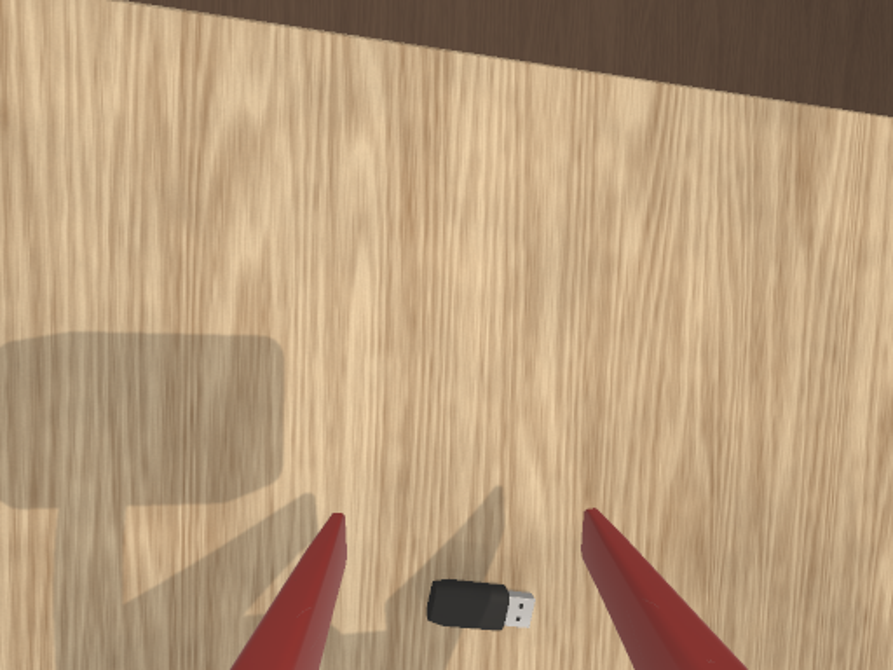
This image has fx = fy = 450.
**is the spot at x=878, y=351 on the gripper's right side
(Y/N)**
Y

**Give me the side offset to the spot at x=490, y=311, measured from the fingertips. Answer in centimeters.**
Roughly 1.4 cm to the right for the spot at x=490, y=311.

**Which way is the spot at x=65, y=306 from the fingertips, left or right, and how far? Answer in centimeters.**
Roughly 13.1 cm to the left for the spot at x=65, y=306.

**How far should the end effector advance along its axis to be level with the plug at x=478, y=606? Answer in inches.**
Something like 1.2 in.

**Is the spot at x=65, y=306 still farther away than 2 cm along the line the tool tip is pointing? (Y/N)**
Y

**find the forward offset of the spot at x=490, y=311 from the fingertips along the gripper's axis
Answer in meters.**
0.059 m more.

